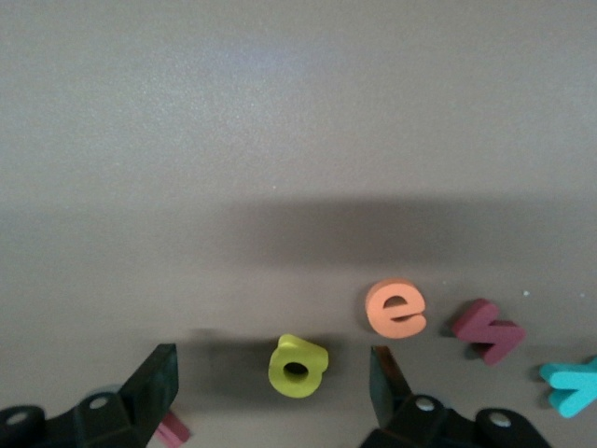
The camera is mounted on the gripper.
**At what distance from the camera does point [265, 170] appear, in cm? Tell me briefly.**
Point [265, 170] sits 15.7 cm from the camera.

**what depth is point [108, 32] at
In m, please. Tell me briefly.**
Relative to the camera, point [108, 32] sits at a depth of 0.150 m.

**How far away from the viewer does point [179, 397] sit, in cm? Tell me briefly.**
Point [179, 397] has a depth from the camera of 17.4 cm.

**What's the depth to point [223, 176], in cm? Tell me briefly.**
The depth of point [223, 176] is 15.8 cm.

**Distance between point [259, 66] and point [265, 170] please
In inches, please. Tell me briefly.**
The estimated distance from point [265, 170] to point [259, 66] is 1.7 in.

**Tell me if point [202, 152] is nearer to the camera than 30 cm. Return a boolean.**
True

